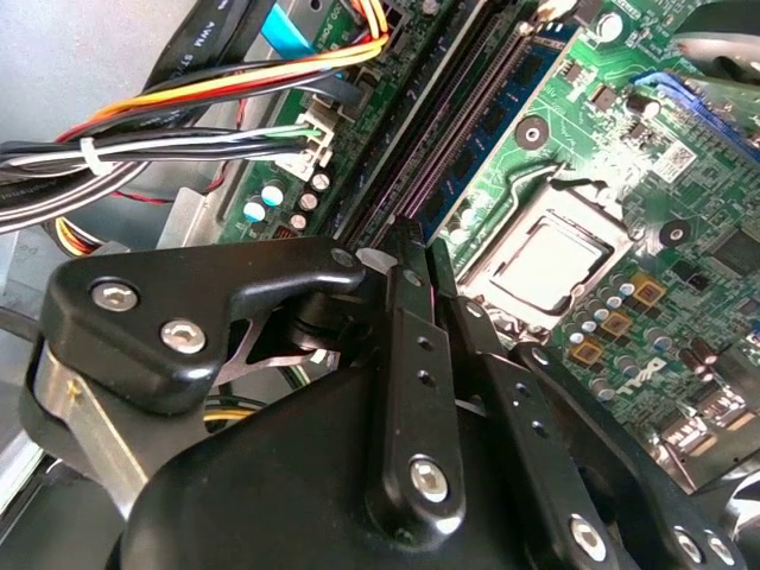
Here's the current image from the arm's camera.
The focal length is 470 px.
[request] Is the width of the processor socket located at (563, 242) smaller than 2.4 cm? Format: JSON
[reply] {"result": false}
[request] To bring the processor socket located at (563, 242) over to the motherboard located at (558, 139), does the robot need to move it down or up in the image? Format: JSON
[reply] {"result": "up"}
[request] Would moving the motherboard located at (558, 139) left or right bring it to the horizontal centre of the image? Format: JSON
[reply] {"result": "left"}
